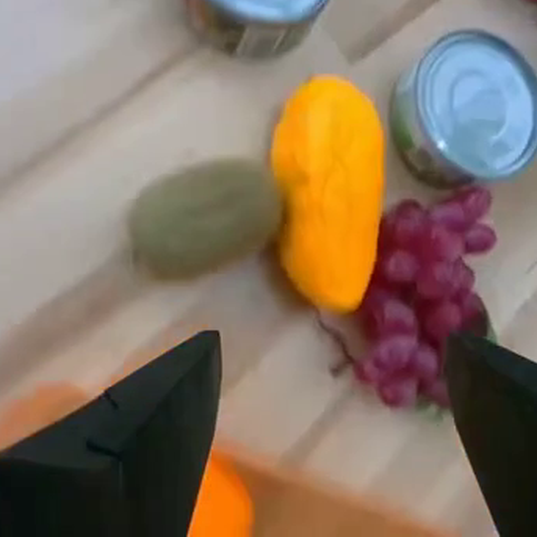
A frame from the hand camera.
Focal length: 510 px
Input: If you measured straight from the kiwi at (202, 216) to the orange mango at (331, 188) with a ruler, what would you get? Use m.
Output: It comes to 0.057 metres.
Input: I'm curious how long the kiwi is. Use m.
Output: Around 0.067 metres long.
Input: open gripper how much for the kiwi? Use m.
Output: Approximately 0.044 metres.
